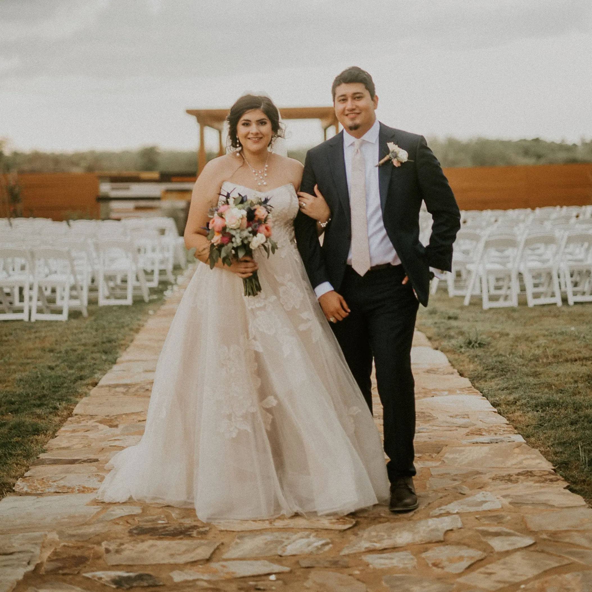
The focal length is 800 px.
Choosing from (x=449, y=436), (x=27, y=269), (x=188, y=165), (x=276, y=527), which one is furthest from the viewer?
(x=188, y=165)

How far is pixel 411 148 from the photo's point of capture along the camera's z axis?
3.64 m

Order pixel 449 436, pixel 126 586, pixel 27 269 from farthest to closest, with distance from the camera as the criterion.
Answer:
pixel 27 269
pixel 449 436
pixel 126 586

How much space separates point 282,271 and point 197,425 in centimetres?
83

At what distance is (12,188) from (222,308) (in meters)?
24.2

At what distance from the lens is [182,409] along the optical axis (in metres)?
3.85

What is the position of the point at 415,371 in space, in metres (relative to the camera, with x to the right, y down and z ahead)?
(1.01, 0.64, 6.79)

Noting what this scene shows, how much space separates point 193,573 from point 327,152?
6.30 ft

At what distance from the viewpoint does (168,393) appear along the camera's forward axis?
3.84 meters

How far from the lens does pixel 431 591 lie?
284 centimetres

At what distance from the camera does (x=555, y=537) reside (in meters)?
3.26

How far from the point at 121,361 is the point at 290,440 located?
415 cm

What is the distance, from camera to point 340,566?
3076 mm

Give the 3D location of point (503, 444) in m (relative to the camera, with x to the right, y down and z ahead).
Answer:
(1.19, 0.86, 4.62)

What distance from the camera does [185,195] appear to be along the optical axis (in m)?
24.9

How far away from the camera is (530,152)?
116ft

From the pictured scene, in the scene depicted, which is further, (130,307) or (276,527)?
(130,307)

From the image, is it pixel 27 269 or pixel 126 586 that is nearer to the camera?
pixel 126 586

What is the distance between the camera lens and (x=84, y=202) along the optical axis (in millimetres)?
26922

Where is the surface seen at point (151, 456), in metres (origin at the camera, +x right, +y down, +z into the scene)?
(-0.69, 0.77, 3.84)

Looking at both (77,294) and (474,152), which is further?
(474,152)

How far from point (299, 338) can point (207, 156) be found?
30878 millimetres

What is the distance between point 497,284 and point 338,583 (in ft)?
34.0
